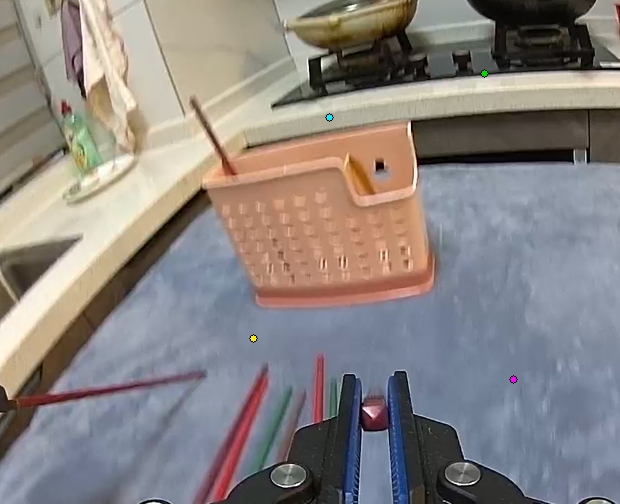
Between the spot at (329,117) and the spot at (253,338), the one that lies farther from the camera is the spot at (329,117).
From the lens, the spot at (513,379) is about 28.6 centimetres away.
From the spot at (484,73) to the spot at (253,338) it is 65.2 centimetres.
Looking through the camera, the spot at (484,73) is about 74.1 centimetres away.
